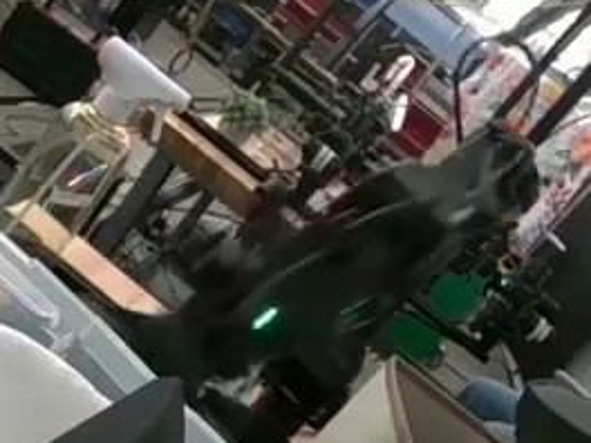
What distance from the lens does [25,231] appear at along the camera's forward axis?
806mm

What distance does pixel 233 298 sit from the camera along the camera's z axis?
17.70 inches

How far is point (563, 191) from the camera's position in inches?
180.99

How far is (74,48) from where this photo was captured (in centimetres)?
391.9

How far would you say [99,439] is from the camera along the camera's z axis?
0.261 ft

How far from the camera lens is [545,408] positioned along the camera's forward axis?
9.3cm

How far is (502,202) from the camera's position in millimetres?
610

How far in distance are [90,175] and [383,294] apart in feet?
1.24

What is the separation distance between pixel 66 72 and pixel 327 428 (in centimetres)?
359.2

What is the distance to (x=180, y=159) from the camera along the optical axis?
181.0cm

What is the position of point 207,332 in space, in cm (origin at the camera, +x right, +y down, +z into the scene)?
(-5.5, 6.9, 44.5)

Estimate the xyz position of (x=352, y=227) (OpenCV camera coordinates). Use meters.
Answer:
(0.036, 0.004, 0.457)

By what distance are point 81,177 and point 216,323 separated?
1.152 ft

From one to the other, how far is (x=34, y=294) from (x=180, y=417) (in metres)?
0.17

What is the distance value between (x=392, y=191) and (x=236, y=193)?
4.313ft

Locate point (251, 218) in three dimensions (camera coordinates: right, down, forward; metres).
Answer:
(-0.107, -0.005, 1.785)

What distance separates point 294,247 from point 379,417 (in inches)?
8.68

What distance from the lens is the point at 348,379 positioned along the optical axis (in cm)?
69.9
